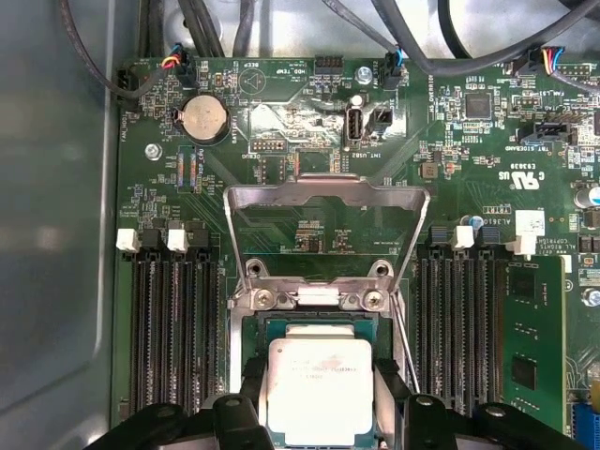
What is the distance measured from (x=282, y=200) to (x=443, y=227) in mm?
70

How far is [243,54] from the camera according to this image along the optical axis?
0.600 ft

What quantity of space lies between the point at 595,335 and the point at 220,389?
165 millimetres

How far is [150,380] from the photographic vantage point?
0.160 meters

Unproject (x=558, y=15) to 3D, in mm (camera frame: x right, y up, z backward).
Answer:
(129, 106, -182)

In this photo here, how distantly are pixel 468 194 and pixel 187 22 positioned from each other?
0.513ft

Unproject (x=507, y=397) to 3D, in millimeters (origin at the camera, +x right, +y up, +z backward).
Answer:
(86, -69, -151)

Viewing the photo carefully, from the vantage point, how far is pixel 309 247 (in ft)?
0.538

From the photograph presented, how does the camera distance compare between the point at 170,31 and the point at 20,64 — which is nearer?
the point at 20,64

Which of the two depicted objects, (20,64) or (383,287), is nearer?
(20,64)

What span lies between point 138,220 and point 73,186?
0.032m

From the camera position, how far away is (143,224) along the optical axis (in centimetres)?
16.5

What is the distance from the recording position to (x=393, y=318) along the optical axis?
0.528ft

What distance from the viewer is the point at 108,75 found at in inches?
6.32

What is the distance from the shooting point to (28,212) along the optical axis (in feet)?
0.382

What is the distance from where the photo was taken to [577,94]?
167 millimetres

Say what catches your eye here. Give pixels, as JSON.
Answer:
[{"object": "cpu cover", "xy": [327, 193]}]
